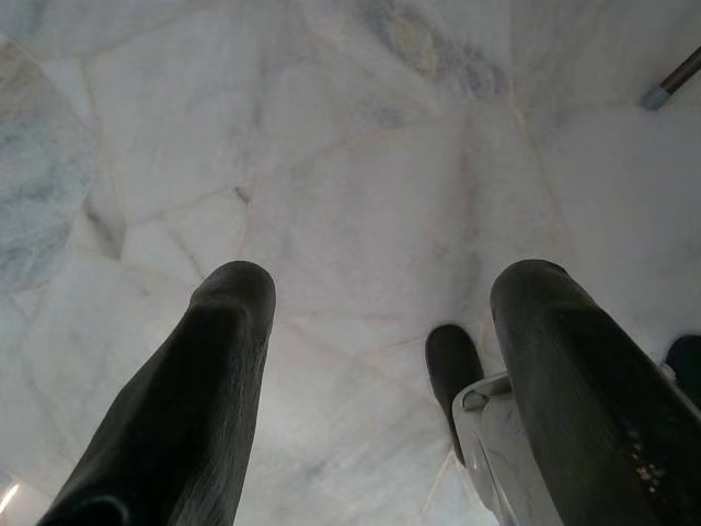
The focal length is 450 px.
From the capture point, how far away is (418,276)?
0.63 meters

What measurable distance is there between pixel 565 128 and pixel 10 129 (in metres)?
0.88

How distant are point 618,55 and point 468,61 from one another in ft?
0.67

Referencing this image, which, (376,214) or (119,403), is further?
(376,214)

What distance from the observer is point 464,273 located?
24.35 inches

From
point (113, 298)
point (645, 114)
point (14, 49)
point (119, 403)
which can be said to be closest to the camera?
point (119, 403)

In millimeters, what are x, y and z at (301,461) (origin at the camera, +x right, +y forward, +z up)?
(-76, 629, -284)

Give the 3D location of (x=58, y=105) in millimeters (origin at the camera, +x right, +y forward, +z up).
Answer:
(-490, 728, 258)

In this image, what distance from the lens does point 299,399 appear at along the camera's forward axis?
25.01 inches

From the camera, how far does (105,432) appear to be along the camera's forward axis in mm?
59

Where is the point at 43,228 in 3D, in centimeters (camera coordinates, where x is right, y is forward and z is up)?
(-50.5, 71.4, 5.4)

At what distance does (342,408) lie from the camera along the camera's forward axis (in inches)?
24.66

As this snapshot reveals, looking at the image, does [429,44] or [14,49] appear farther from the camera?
[14,49]

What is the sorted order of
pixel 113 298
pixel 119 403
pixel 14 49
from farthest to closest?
1. pixel 14 49
2. pixel 113 298
3. pixel 119 403

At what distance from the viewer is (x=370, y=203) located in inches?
25.28

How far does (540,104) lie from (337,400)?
504 mm

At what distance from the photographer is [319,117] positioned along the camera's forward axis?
66.0 cm

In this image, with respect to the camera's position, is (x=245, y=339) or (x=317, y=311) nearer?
(x=245, y=339)

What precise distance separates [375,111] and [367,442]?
473 millimetres

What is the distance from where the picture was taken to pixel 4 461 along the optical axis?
0.69 m

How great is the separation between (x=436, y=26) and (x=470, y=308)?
0.41 m

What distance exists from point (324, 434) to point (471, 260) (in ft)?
1.05

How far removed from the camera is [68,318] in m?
0.69
